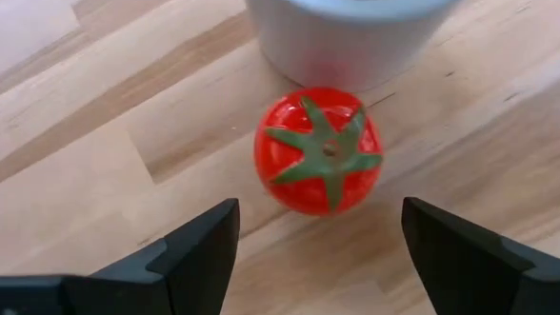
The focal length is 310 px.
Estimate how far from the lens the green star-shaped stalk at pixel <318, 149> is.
11.4 cm

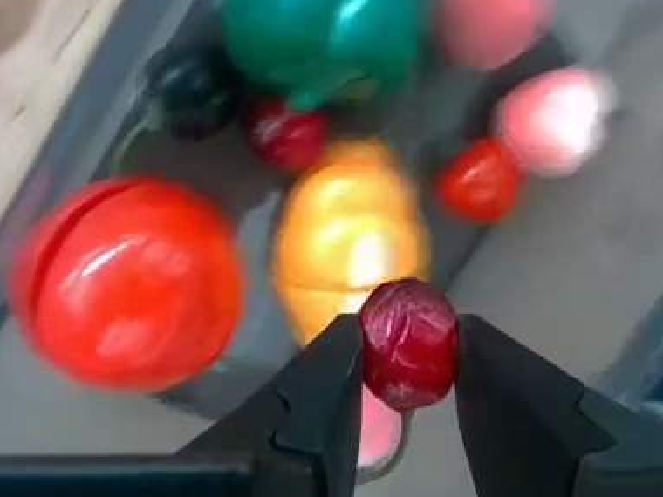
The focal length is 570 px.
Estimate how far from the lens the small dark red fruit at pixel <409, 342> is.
10.0 cm

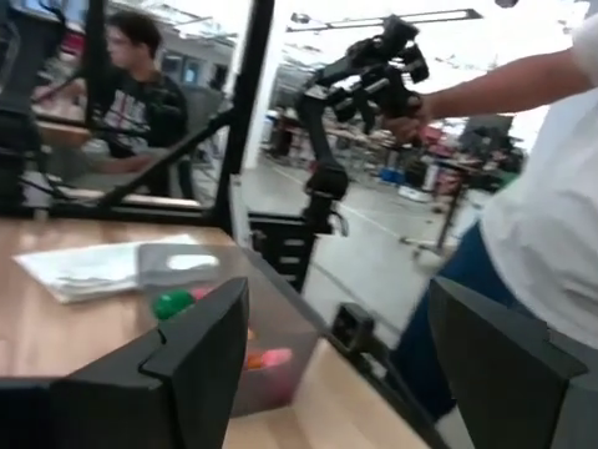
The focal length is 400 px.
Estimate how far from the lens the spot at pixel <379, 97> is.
79.6 cm

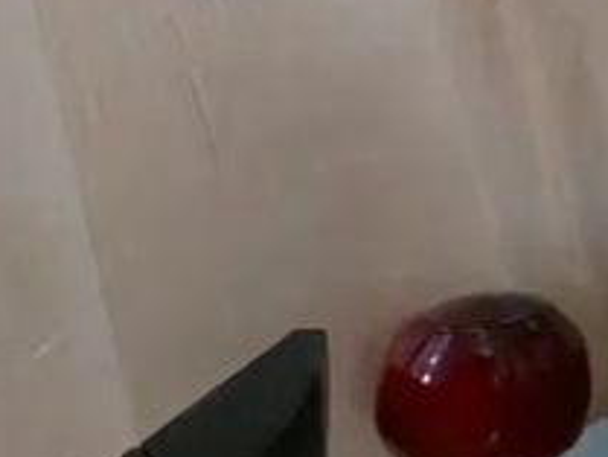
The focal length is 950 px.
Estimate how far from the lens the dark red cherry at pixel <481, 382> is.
9.7 cm

